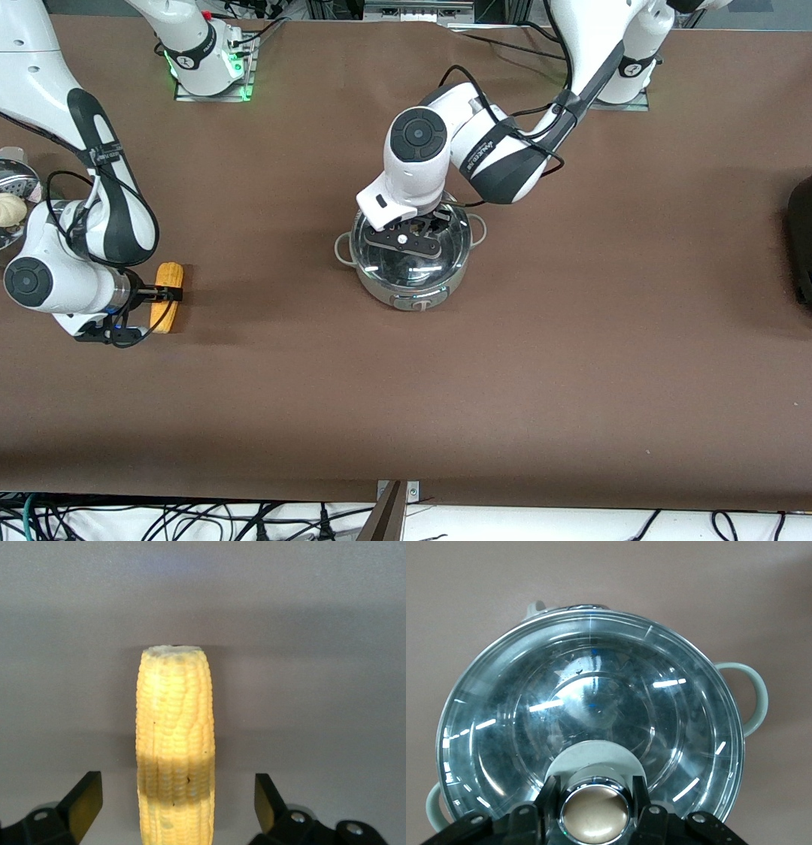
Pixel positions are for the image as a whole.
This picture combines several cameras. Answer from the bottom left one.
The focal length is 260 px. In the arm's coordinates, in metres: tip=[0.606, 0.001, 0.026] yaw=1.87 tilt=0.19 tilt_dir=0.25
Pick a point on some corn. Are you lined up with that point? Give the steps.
Corn: pixel (176, 736)
Where the gripper would land: (180, 779)
Offset right in the image ≈ 0.000 m
Offset up in the image ≈ 0.039 m
Image right, in the arm's axes = (cos(yaw), sin(yaw)) = (cos(1.87), sin(1.87)) = (-0.295, 0.956)
Image up, in the arm's axes = (-sin(yaw), cos(yaw)) = (-0.956, -0.295)
Move = offset right × image right + offset up × image up = 0.000 × (-0.295, 0.956) + 0.039 × (-0.956, -0.295) = (-0.037, -0.012) m
Target = tip + move = (0.606, 0.001) + (-0.037, -0.012) = (0.569, -0.011) m
Length of the move = √((-0.037)² + (-0.012)²) = 0.039 m
Lined up (within 0.02 m)? 0.039 ≥ 0.02, so no
